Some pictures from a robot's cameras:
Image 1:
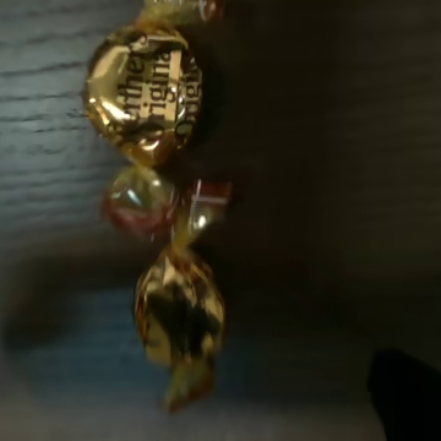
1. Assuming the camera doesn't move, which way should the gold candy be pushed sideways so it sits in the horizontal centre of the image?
right
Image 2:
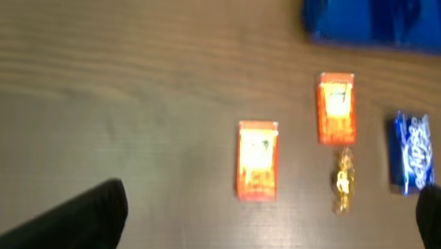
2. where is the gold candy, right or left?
right
